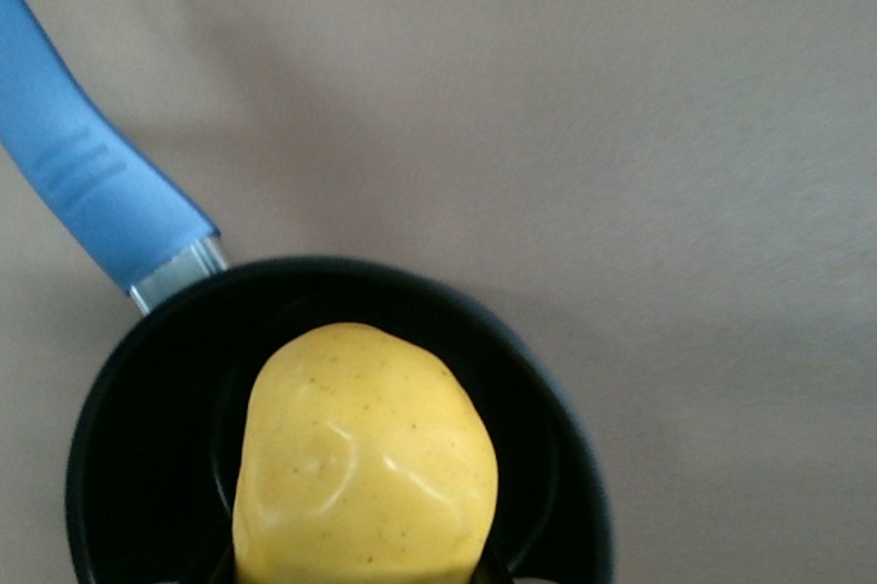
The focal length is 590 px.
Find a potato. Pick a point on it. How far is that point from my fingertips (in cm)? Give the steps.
Where the fingertips would meet: at (353, 546), depth ≈ 16.4 cm
Potato: at (366, 489), depth ≈ 12.3 cm
Forward = object depth − fingertip depth = 12.3 − 16.4 = -4.1 cm
Right of the fingertips ≈ 0.5 cm
Down from the fingertips ≈ -2.7 cm
Total distance = √(forward² + right² + down²) = √((-4.1)² + 0.5² + (-2.7)²) = 4.9 cm
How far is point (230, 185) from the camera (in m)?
0.25
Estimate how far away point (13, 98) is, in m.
0.17
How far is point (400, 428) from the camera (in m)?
0.13
